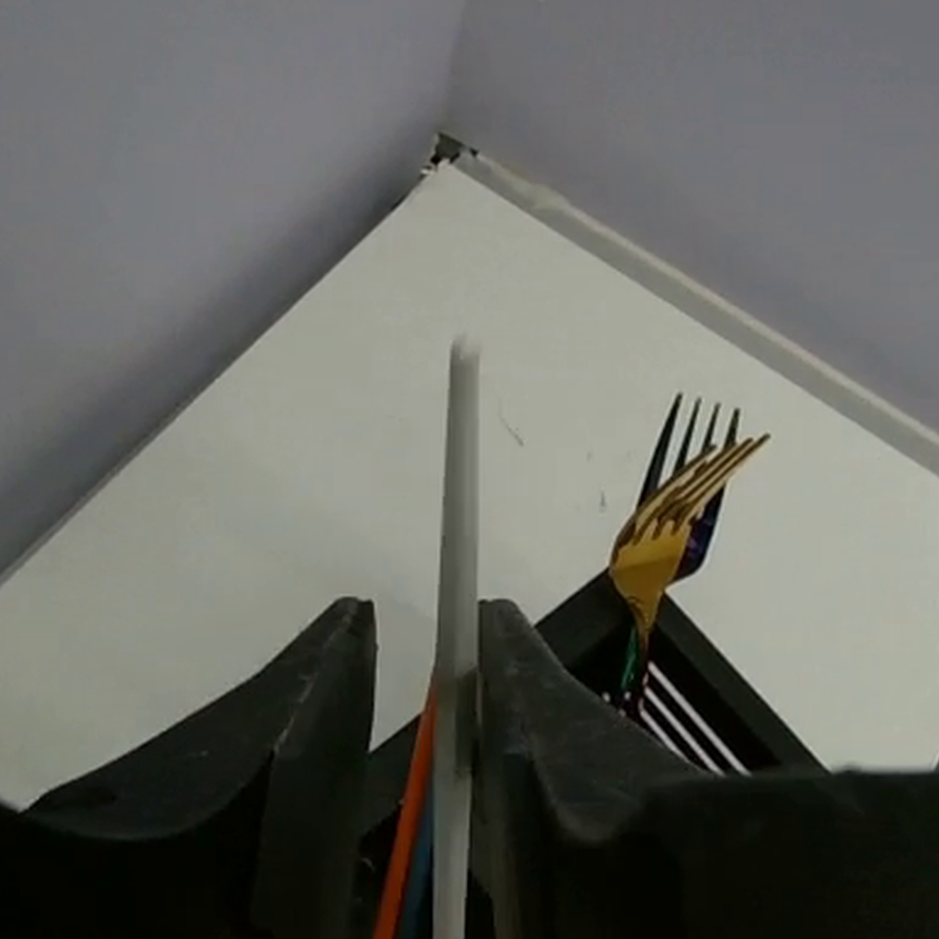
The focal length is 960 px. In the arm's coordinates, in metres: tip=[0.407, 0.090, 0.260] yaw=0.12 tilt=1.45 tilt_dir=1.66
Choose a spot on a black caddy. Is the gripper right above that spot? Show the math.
Black caddy: pixel (707, 688)
Going straight down, the gripper lands at: (305, 892)
Offset right in the picture ~ 0.105 m
Offset up in the picture ~ 0.039 m
Picture right, in the arm's axes = (cos(yaw), sin(yaw)) = (cos(0.12), sin(0.12)) = (0.993, 0.120)
Picture up, in the arm's axes = (-sin(yaw), cos(yaw)) = (-0.120, 0.993)
Move = offset right * picture right + offset up * picture up = 0.105 * (0.993, 0.120) + 0.039 * (-0.120, 0.993) = (0.100, 0.051) m
Goal = tip + move = (0.407, 0.090) + (0.100, 0.051) = (0.507, 0.141) m
Distance to move = sqrt(0.100**2 + 0.051**2) = 0.112 m
Lined up (within 0.02 m)? 0.112 >= 0.02, so no
